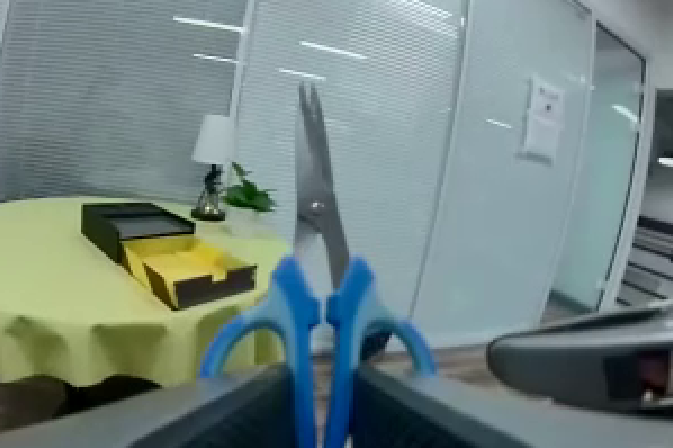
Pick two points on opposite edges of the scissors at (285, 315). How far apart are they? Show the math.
Real size ≈ 6.0 cm
Edge pixels: (207, 349), (372, 278)
Size in the image = sqrt((372 - 207)^2 + (349 - 278)^2) = 180 px
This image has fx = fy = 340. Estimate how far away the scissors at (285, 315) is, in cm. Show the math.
Distance = focal length * real size / size in the image = 340 * 6.0 / 180 = 11.3 cm
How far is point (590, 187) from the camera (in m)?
2.116
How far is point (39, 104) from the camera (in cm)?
120.2
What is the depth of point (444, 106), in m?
1.658
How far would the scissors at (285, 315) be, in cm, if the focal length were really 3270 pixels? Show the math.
Distance = focal length * real size / size in the image = 3270 * 6.0 / 180 = 109.0 cm
